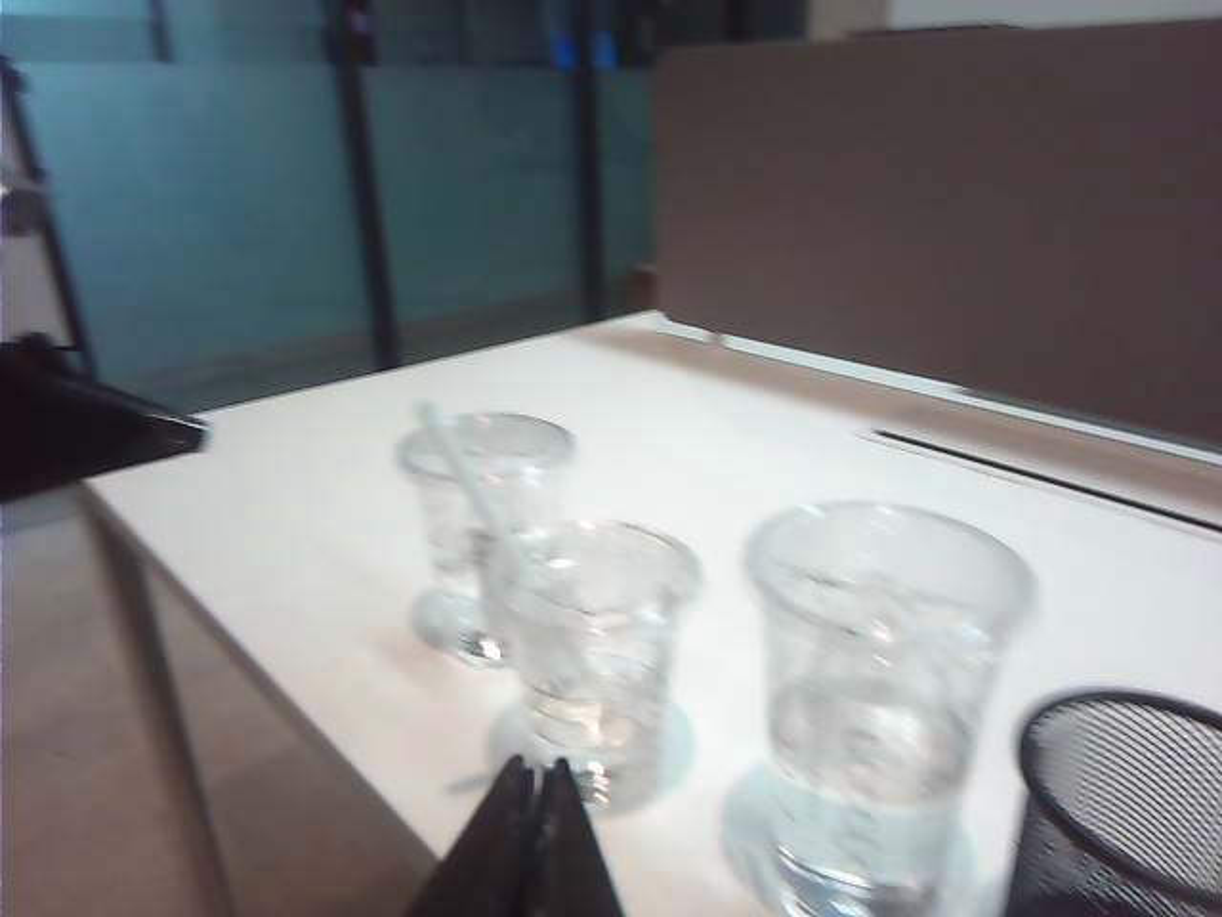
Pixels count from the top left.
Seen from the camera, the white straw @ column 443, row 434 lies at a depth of 45.7 cm.
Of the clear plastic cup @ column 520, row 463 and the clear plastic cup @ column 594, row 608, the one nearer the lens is the clear plastic cup @ column 594, row 608.
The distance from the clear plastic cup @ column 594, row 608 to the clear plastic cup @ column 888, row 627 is 13.1 cm.
